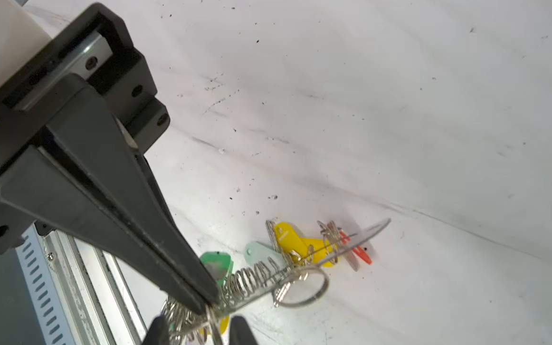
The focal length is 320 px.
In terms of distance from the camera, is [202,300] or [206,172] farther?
[206,172]

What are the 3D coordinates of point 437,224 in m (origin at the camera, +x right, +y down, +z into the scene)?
(0.130, 0.040, 0.319)

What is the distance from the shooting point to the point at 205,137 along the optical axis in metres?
0.358

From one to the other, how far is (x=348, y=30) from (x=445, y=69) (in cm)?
9.4

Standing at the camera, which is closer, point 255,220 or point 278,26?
point 255,220

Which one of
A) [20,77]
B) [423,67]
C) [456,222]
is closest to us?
[20,77]

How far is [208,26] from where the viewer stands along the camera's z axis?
383mm

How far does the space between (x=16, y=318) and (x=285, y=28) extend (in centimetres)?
47.1

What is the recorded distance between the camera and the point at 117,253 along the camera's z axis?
0.315ft

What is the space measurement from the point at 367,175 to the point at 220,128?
155mm

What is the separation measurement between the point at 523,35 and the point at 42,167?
39.3cm

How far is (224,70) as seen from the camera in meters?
0.370

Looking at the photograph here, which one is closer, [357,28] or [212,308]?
[212,308]

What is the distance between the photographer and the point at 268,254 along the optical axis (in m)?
0.329

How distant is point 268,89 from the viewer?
1.176ft

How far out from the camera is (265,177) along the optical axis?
1.122 feet

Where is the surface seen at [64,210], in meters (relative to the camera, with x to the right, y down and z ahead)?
(-0.068, 0.012, 0.090)

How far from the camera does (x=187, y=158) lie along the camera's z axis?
0.356 metres

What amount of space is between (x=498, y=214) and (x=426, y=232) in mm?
52

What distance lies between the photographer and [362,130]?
33.9 centimetres

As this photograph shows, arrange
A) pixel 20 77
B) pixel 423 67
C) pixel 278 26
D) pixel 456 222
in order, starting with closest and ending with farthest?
1. pixel 20 77
2. pixel 456 222
3. pixel 423 67
4. pixel 278 26

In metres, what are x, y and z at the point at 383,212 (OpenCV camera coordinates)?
(0.091, 0.033, 0.325)

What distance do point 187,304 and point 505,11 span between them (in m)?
0.375
